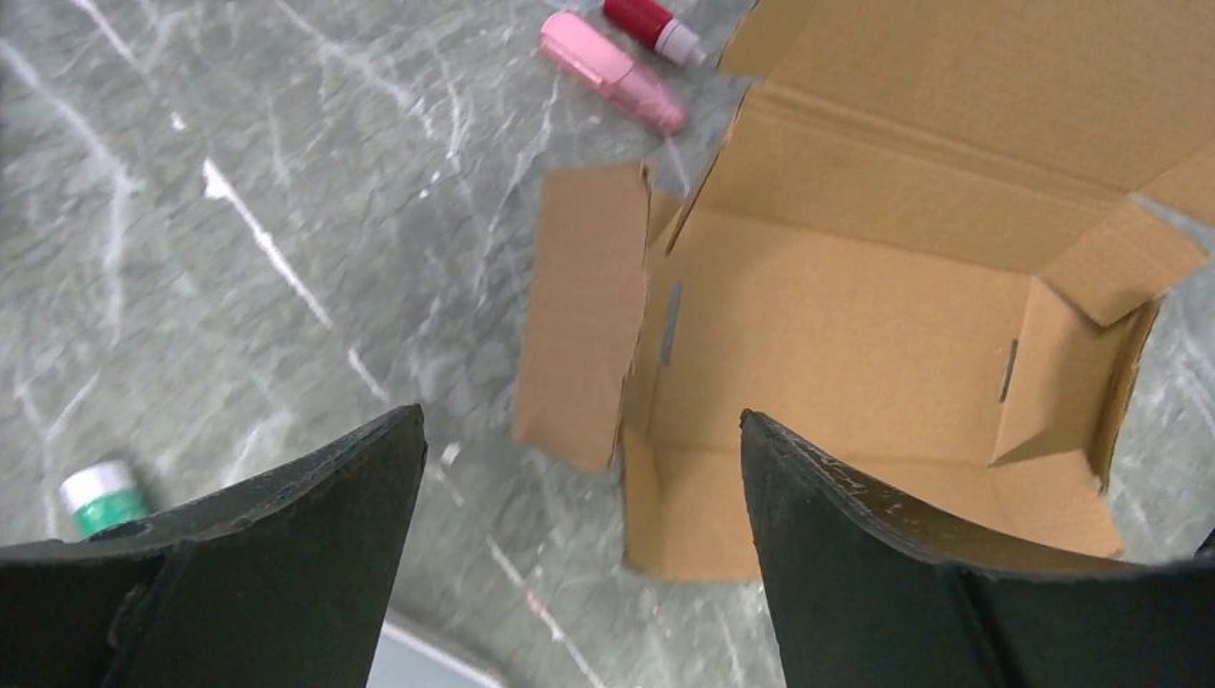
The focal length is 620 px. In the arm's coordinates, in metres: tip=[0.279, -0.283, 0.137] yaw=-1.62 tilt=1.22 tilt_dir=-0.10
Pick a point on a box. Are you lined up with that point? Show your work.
Box: at (909, 268)
Where the gripper would land if it went straight down: (570, 440)
Error right in the image ≈ 0.144 m
Error up in the image ≈ 0.085 m
Image right, in the arm's axes = (cos(yaw), sin(yaw)) = (cos(-1.62), sin(-1.62)) = (-0.049, -0.999)
Image up, in the arm's axes = (-sin(yaw), cos(yaw)) = (0.999, -0.049)
Move = error right * image right + error up * image up = 0.144 * (-0.049, -0.999) + 0.085 * (0.999, -0.049) = (0.078, -0.148) m
Target = tip + move = (0.279, -0.283) + (0.078, -0.148) = (0.357, -0.431) m
Distance to move = sqrt(0.078^2 + (-0.148)^2) = 0.167 m
Lined up (within 0.02 m)? 0.167 >= 0.02, so no
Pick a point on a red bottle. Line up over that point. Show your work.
Red bottle: at (651, 36)
Where the gripper would land if it went straight down: (570, 440)
Error right in the image ≈ 0.041 m
Error up in the image ≈ 0.221 m
Image right, in the arm's axes = (cos(yaw), sin(yaw)) = (cos(-1.62), sin(-1.62)) = (-0.049, -0.999)
Image up, in the arm's axes = (-sin(yaw), cos(yaw)) = (0.999, -0.049)
Move = error right * image right + error up * image up = 0.041 * (-0.049, -0.999) + 0.221 * (0.999, -0.049) = (0.219, -0.052) m
Target = tip + move = (0.279, -0.283) + (0.219, -0.052) = (0.498, -0.335) m
Distance to move = sqrt(0.219^2 + (-0.052)^2) = 0.225 m
Already lined up (within 0.02 m)? 0.225 >= 0.02, so no
